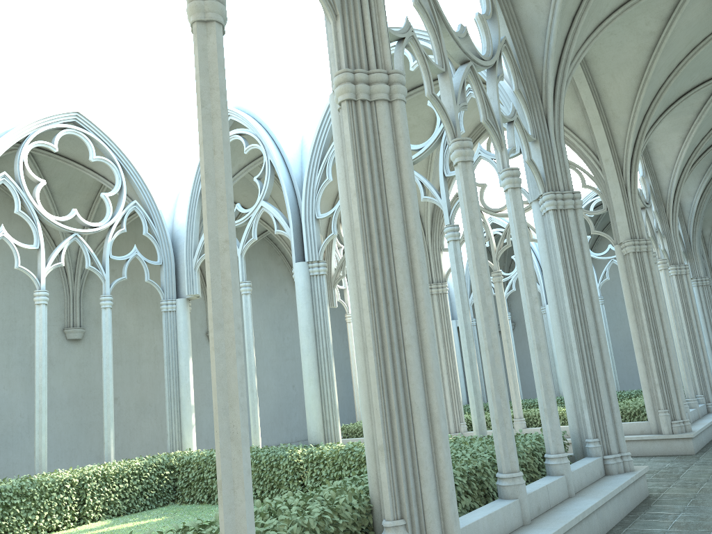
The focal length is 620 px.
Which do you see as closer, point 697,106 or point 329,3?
point 329,3

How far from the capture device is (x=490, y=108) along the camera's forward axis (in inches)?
288

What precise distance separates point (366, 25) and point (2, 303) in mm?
13085

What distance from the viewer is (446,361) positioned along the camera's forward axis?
1439 cm

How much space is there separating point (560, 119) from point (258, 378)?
576 inches

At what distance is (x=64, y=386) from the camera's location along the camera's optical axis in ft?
50.3

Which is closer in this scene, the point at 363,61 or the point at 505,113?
the point at 363,61

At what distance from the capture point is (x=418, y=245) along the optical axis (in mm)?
4525

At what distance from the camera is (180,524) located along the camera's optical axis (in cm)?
894

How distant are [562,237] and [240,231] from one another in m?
13.3

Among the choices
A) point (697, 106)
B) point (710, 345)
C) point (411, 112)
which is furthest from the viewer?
point (710, 345)

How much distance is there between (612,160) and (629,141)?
470 millimetres

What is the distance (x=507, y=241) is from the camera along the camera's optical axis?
45.8ft

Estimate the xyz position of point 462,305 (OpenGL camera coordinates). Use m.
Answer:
(1.60, -0.58, -9.30)

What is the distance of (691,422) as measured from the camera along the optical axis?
42.2 feet

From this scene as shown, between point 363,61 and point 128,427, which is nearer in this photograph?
point 363,61

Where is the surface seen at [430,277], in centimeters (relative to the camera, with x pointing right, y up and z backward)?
(180, -24, -1485)

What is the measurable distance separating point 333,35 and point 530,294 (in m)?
3.70

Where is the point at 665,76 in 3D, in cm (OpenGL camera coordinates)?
(611, 376, -1216)

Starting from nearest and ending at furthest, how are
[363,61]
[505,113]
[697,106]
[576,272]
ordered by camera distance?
1. [363,61]
2. [576,272]
3. [505,113]
4. [697,106]

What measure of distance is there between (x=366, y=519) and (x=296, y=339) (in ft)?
60.2

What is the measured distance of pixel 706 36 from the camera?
39.0 feet

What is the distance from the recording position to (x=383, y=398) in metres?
4.24
